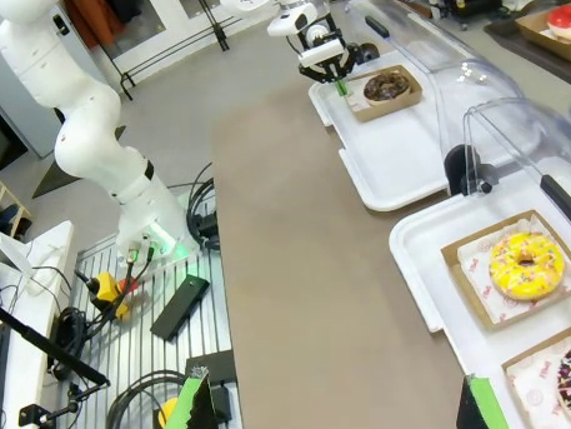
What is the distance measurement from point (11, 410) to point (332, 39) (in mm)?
1003

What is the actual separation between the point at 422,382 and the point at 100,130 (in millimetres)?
711

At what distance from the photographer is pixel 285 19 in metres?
0.767

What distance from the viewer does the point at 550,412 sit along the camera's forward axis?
1.249 feet

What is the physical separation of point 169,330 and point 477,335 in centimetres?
60.6

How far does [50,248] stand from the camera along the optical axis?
1170 mm

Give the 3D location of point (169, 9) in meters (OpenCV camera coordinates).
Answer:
(-1.046, -1.841, 3.689)

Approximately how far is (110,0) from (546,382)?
4.036 m

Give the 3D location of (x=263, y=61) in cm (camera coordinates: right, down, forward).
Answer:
(-17.5, -113.6, 324.5)

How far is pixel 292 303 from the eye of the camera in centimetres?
62.9

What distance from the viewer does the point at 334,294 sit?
1.999 feet

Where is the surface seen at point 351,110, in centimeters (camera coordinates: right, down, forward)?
(12.7, -20.4, 86.6)

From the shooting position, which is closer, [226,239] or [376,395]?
[376,395]

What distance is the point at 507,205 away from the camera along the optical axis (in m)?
0.569

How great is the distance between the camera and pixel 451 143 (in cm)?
63.0

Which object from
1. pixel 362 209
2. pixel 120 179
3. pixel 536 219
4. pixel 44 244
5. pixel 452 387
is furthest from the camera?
pixel 44 244

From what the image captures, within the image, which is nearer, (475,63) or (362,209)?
(475,63)

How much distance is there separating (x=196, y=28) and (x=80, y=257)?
10.592 feet

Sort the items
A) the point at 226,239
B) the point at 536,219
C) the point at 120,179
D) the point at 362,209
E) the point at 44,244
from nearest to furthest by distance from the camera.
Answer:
the point at 536,219 → the point at 362,209 → the point at 226,239 → the point at 120,179 → the point at 44,244

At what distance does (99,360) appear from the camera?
90.5cm

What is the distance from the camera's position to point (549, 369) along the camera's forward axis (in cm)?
41.2

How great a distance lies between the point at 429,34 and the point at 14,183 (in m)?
4.449

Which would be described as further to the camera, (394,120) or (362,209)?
(394,120)
